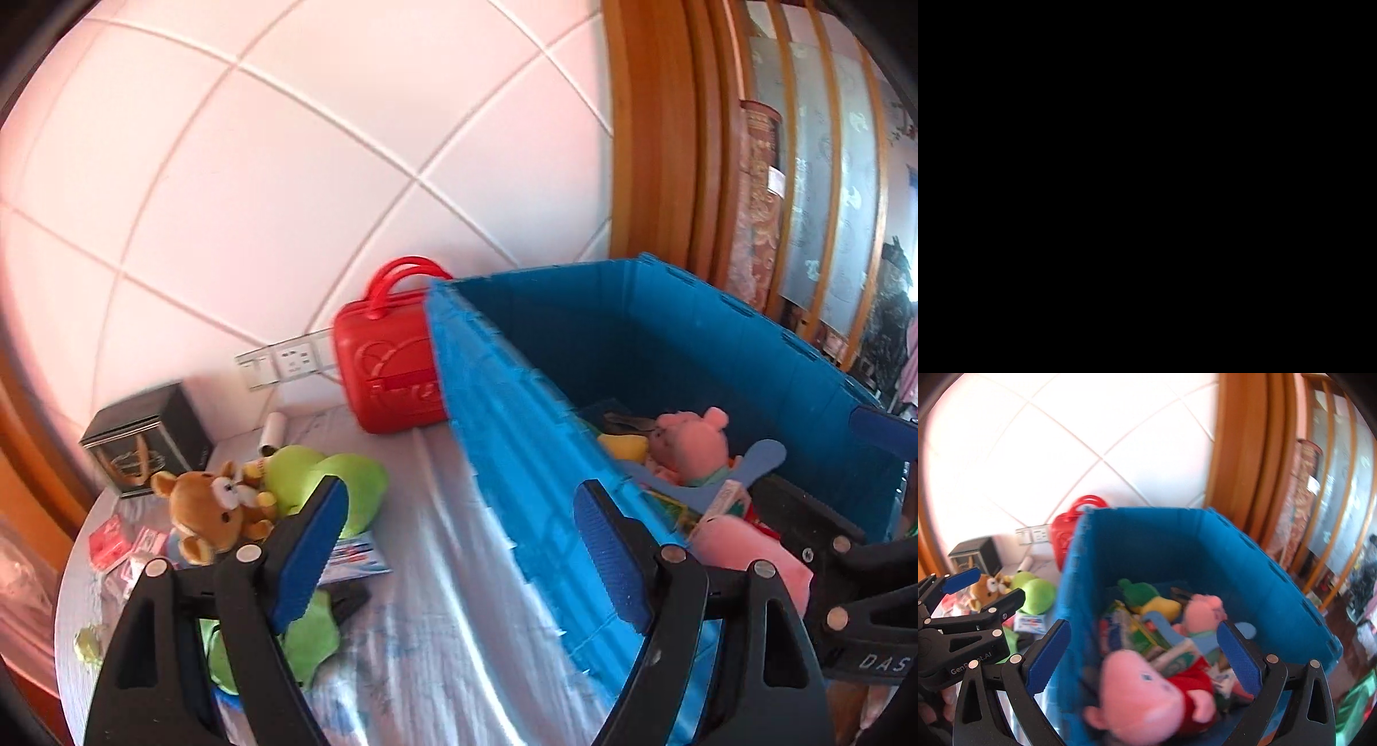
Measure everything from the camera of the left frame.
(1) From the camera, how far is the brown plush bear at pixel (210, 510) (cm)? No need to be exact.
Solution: 34 cm
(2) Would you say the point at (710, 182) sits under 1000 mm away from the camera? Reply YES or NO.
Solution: YES
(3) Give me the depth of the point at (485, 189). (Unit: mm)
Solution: 597 mm
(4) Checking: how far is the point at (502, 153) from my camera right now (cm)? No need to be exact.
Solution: 57 cm
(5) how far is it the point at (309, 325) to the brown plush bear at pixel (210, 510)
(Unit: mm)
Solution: 383 mm
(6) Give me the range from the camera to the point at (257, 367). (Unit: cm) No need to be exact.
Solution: 60 cm
